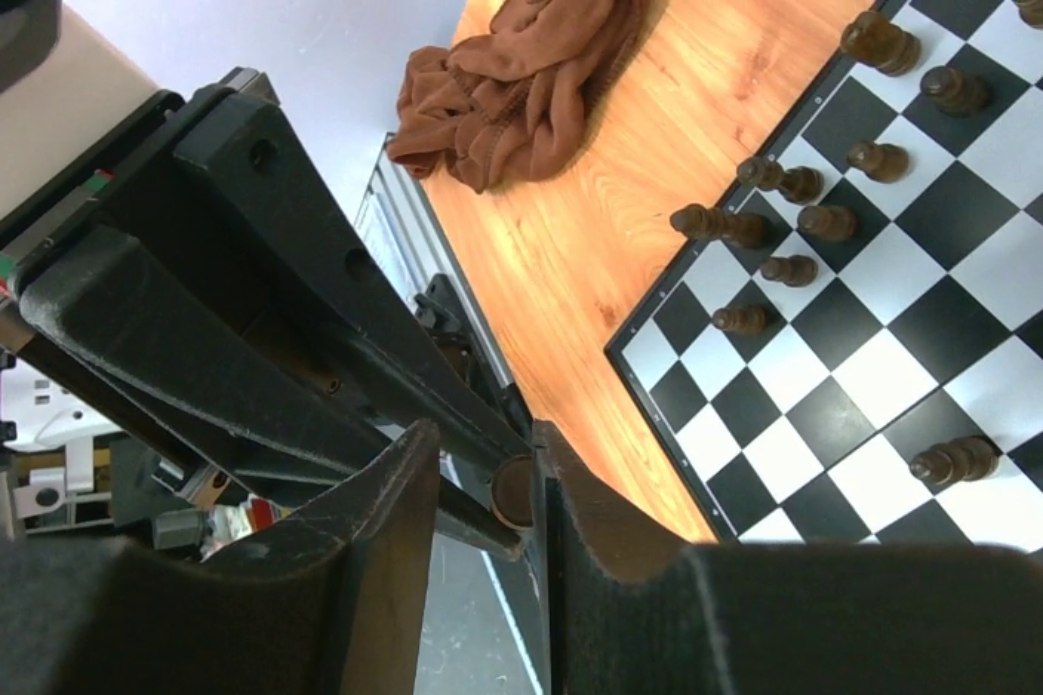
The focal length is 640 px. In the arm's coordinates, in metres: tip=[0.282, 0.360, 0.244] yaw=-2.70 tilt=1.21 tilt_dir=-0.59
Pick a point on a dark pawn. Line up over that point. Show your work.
Dark pawn: at (957, 89)
Going straight down, the gripper lands at: (886, 419)
Offset right in the picture ~ 0.040 m
Offset up in the picture ~ 0.122 m
Picture right, in the arm's axes = (cos(yaw), sin(yaw)) = (cos(-2.70), sin(-2.70)) = (-0.904, -0.427)
Picture up, in the arm's axes = (-sin(yaw), cos(yaw)) = (0.427, -0.904)
Move = offset right * picture right + offset up * picture up = 0.040 * (-0.904, -0.427) + 0.122 * (0.427, -0.904) = (0.016, -0.127) m
New position = tip + move = (0.282, 0.360) + (0.016, -0.127) = (0.298, 0.233) m
Length of the move = sqrt(0.016**2 + (-0.127)**2) = 0.128 m
Lined up to begin with (within 0.02 m)? 0.128 >= 0.02, so no
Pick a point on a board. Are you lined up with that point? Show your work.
Board: at (957, 332)
Going straight down, the gripper lands at: (886, 419)
Offset right in the picture ~ 0.028 m
Offset up in the picture ~ 0.034 m
Picture right, in the arm's axes = (cos(yaw), sin(yaw)) = (cos(-2.70), sin(-2.70)) = (-0.904, -0.427)
Picture up, in the arm's axes = (-sin(yaw), cos(yaw)) = (0.427, -0.904)
Move = offset right * picture right + offset up * picture up = 0.028 * (-0.904, -0.427) + 0.034 * (0.427, -0.904) = (-0.011, -0.043) m
New position = tip + move = (0.282, 0.360) + (-0.011, -0.043) = (0.271, 0.317) m
Length of the move = sqrt((-0.011)**2 + (-0.043)**2) = 0.044 m
Lined up (within 0.02 m)? 0.044 >= 0.02, so no
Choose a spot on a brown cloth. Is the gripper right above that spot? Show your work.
Brown cloth: at (500, 95)
Going straight down, the gripper lands at: (886, 419)
Offset right in the picture ~ -0.242 m
Offset up in the picture ~ 0.227 m
Picture right, in the arm's axes = (cos(yaw), sin(yaw)) = (cos(-2.70), sin(-2.70)) = (-0.904, -0.427)
Picture up, in the arm's axes = (-sin(yaw), cos(yaw)) = (0.427, -0.904)
Move = offset right * picture right + offset up * picture up = -0.242 * (-0.904, -0.427) + 0.227 * (0.427, -0.904) = (0.316, -0.102) m
New position = tip + move = (0.282, 0.360) + (0.316, -0.102) = (0.598, 0.258) m
Length of the move = sqrt(0.316**2 + (-0.102)**2) = 0.332 m
Lined up (within 0.02 m)? 0.332 >= 0.02, so no
